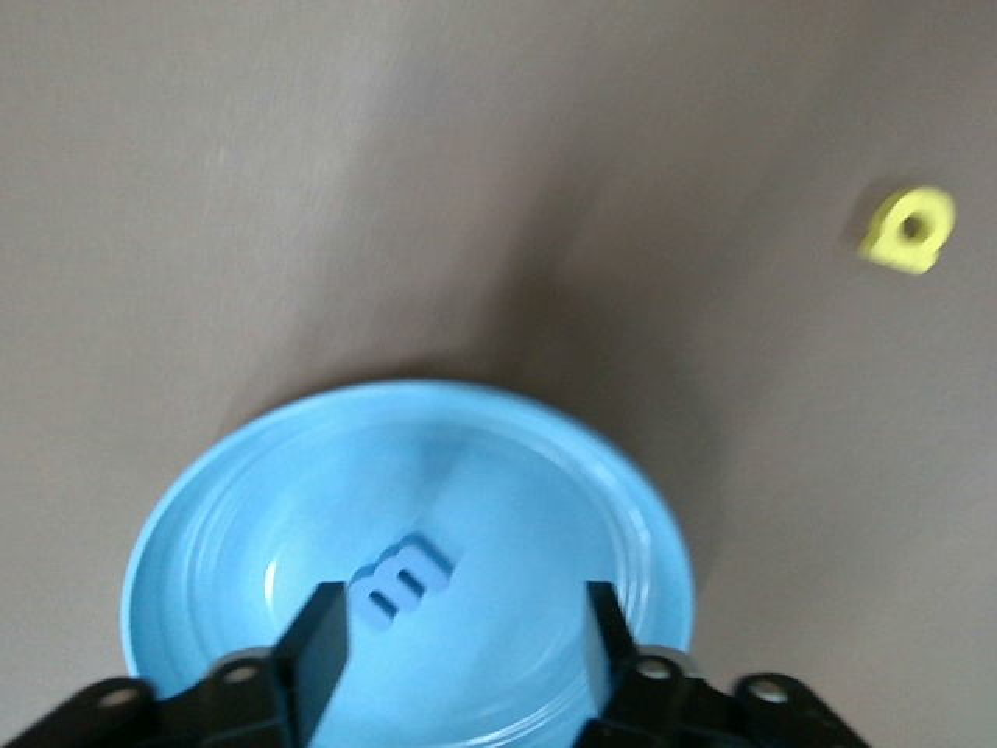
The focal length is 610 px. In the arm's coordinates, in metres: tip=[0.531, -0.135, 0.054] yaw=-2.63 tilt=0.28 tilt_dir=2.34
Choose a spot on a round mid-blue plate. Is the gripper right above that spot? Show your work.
Round mid-blue plate: pixel (465, 505)
Going straight down, the gripper lands at: (462, 500)
Gap right in the image ~ 0.001 m
Gap up in the image ~ -0.002 m
Image right, in the arm's axes = (cos(yaw), sin(yaw)) = (cos(-2.63), sin(-2.63)) = (-0.872, -0.490)
Image up, in the arm's axes = (-sin(yaw), cos(yaw)) = (0.490, -0.872)
Move = gap right * image right + gap up * image up = 0.001 * (-0.872, -0.490) + (-0.002) * (0.490, -0.872) = (-0.002, 0.001) m
Target = tip + move = (0.531, -0.135) + (-0.002, 0.001) = (0.529, -0.134) m
Length of the move = sqrt((-0.002)**2 + 0.001**2) = 0.002 m
Lined up (within 0.02 m)? 0.002 < 0.02, so yes
